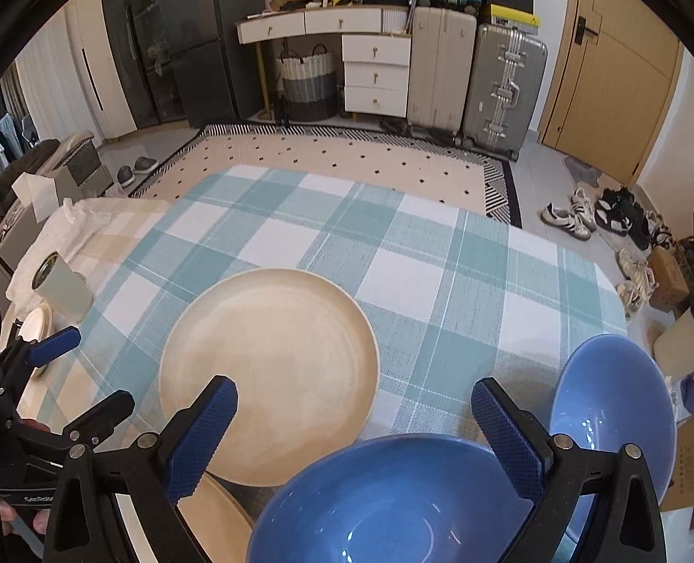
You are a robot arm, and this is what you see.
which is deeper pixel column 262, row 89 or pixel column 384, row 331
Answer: Pixel column 262, row 89
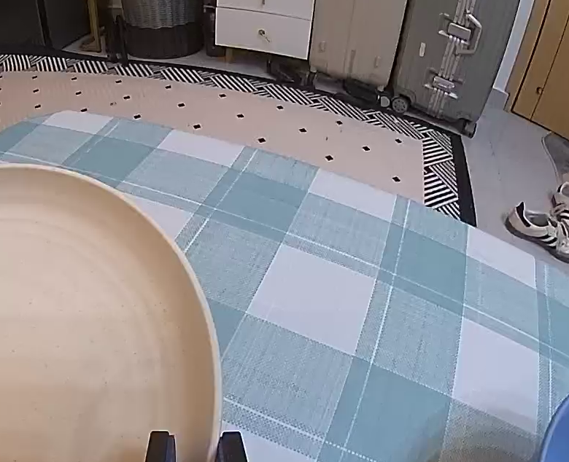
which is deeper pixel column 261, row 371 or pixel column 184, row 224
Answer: Pixel column 184, row 224
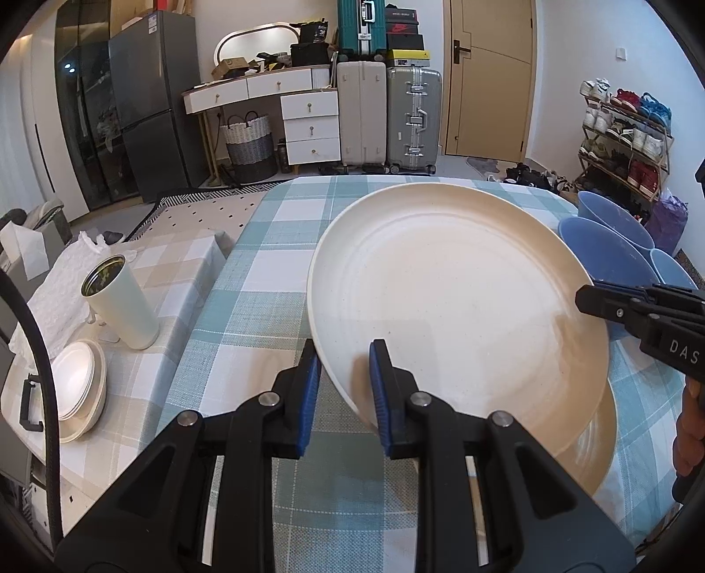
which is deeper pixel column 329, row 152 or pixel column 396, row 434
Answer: Pixel column 329, row 152
